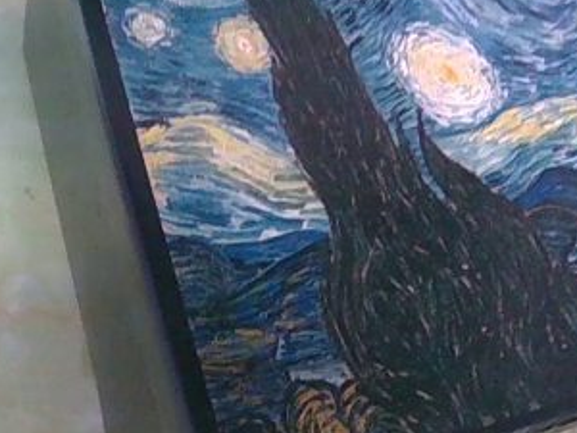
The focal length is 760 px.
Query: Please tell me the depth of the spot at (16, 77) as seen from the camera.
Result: I'd say 0.249 m.
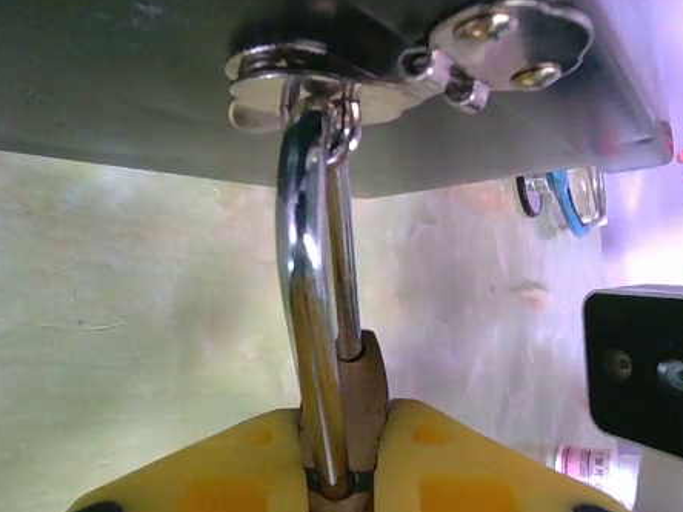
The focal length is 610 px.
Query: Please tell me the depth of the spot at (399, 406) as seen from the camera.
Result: I'd say 0.092 m.
